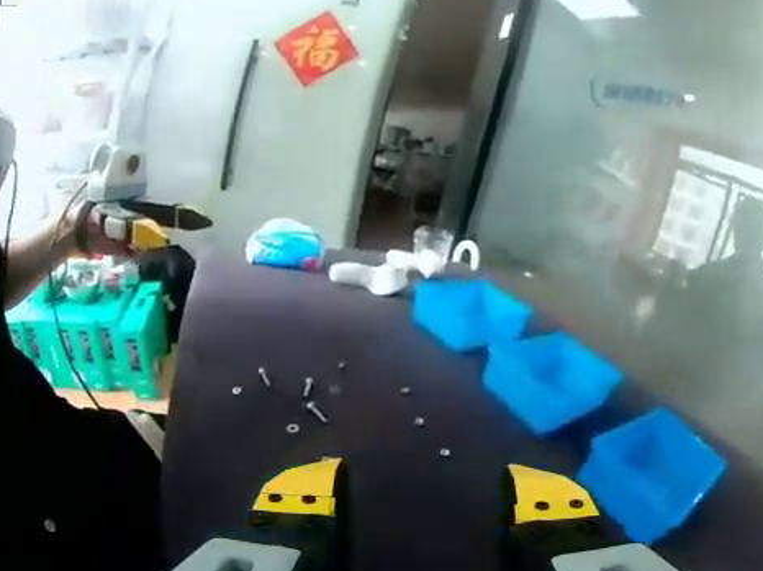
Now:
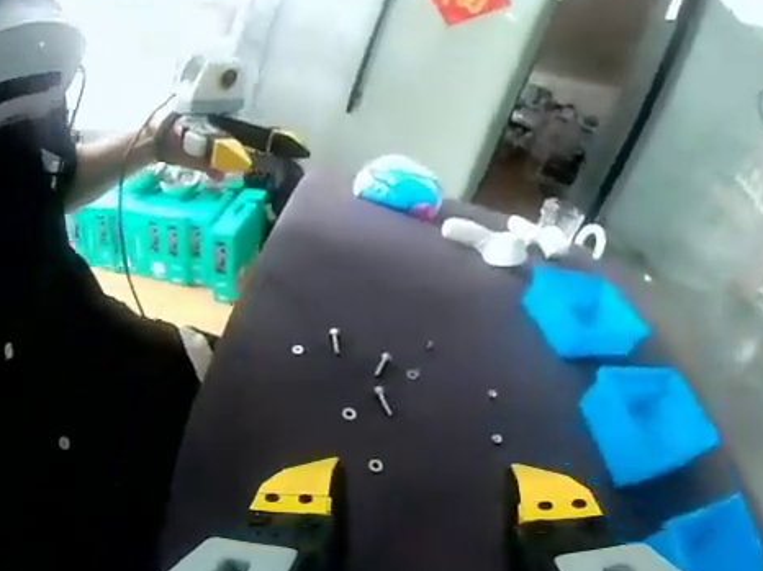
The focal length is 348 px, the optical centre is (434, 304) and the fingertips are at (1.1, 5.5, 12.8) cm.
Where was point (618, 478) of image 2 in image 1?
[538, 429]
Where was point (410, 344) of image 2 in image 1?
[326, 368]
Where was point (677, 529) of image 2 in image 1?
[607, 446]
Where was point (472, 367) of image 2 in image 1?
[383, 374]
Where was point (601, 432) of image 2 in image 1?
[510, 397]
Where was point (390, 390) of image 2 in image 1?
[320, 404]
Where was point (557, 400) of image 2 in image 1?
[464, 383]
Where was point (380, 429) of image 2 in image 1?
[320, 434]
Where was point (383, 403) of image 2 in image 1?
[318, 414]
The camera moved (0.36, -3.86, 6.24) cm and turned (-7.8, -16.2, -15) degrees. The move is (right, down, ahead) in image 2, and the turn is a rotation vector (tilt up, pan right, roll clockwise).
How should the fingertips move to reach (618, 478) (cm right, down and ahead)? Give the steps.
Same point in image 1: (538, 429)
Lens distortion: too large to triangulate
Depth by eye ≈ 26.8 cm
Right of the camera ≈ 17.5 cm
Down from the camera ≈ 16.7 cm
From the fingertips = (right, down, depth) - fingertips = (17.5, 16.7, 26.8) - (1.1, 5.5, 12.8) = (16.4, 11.2, 14.0) cm
Between the fingers? no
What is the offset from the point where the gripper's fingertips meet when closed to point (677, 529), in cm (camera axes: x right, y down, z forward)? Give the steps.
Same point in image 1: (607, 446)
Lens distortion: too large to triangulate
Depth by eye ≈ 18.4 cm
Right of the camera ≈ 19.6 cm
Down from the camera ≈ 18.2 cm
From the fingertips = (right, down, depth) - fingertips = (19.6, 18.2, 18.4) - (1.1, 5.5, 12.8) = (18.5, 12.7, 5.6) cm
Between the fingers? no
